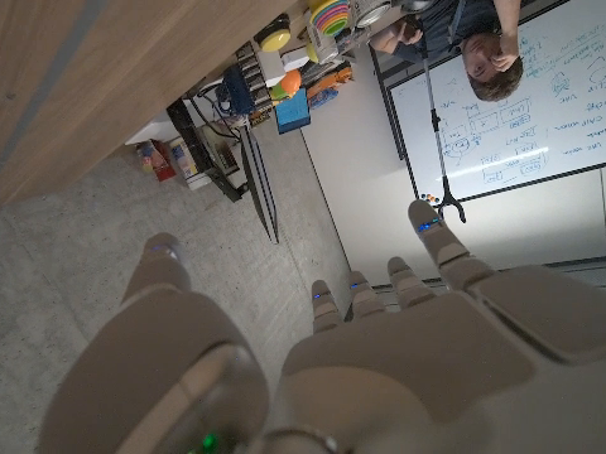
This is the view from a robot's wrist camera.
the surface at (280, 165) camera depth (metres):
2.045
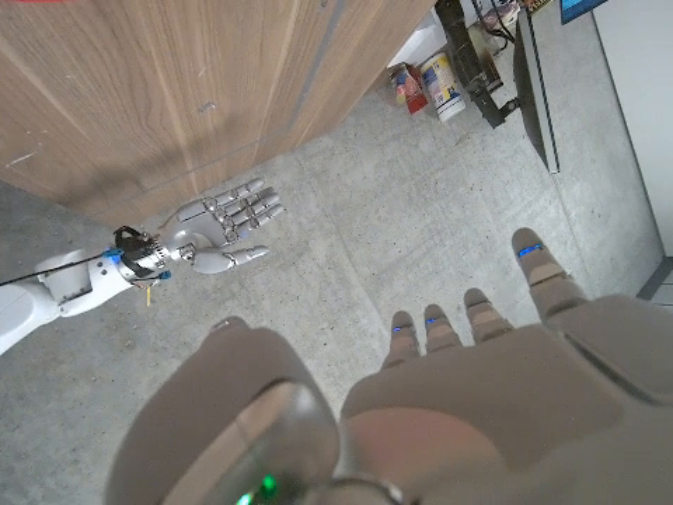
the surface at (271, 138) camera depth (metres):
0.838
